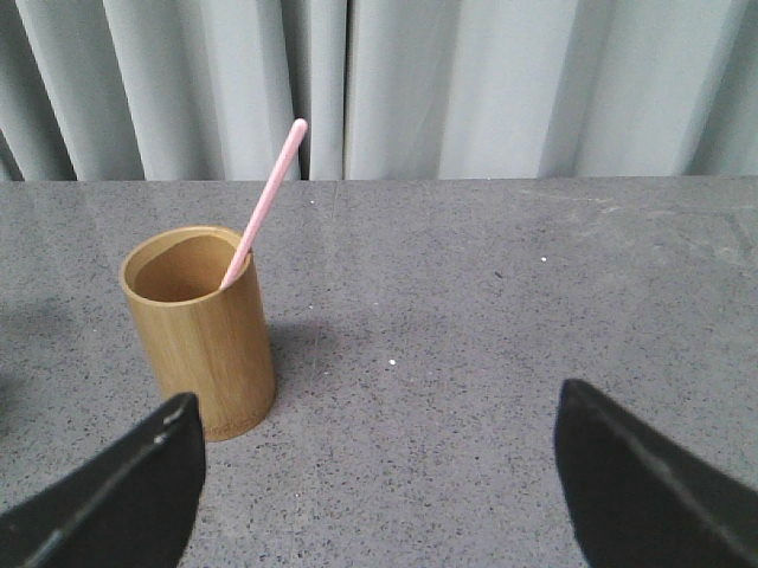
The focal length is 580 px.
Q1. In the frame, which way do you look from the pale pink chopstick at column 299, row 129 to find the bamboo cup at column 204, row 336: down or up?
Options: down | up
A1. down

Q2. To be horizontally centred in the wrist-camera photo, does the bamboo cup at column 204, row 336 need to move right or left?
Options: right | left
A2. right

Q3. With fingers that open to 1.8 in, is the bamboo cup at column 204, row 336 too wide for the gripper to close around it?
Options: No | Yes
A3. Yes

